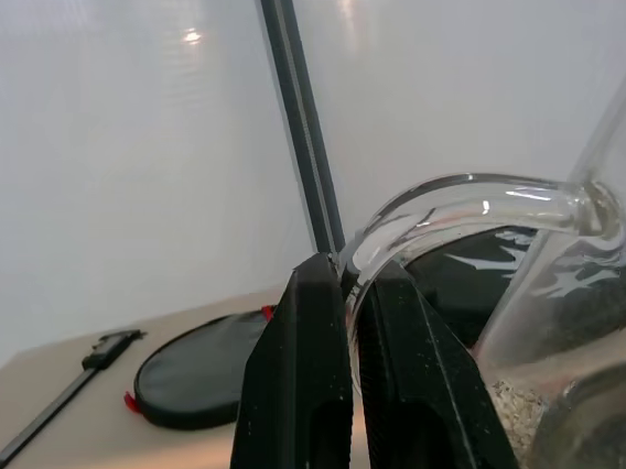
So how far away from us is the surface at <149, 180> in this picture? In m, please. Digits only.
0.799
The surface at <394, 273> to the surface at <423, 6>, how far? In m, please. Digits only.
0.854
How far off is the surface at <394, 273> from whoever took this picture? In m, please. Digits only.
0.079
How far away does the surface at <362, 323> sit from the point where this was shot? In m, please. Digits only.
0.077
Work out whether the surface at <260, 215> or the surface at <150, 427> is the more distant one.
surface at <260, 215>
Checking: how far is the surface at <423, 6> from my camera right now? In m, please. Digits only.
0.794
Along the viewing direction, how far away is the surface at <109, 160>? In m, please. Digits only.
0.777
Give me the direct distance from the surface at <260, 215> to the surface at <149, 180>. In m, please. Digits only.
0.218
